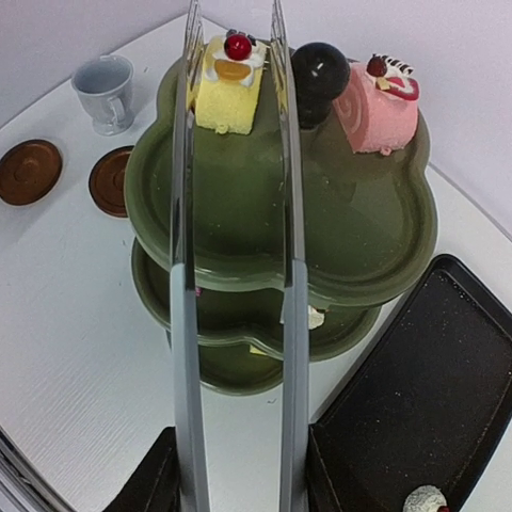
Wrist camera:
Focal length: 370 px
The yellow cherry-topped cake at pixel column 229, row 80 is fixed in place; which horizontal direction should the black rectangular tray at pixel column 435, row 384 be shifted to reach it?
Left.
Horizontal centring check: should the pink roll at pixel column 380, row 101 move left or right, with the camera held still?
Left.
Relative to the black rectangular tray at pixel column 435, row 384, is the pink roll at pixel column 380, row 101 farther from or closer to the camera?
Closer.
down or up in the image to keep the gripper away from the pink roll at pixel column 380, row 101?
Down.
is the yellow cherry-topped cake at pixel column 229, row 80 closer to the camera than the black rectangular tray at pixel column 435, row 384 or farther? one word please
Closer.
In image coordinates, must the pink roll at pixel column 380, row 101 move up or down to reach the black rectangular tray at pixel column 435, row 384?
Down.
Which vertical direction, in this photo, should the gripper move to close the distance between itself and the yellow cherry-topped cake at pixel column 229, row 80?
Up.
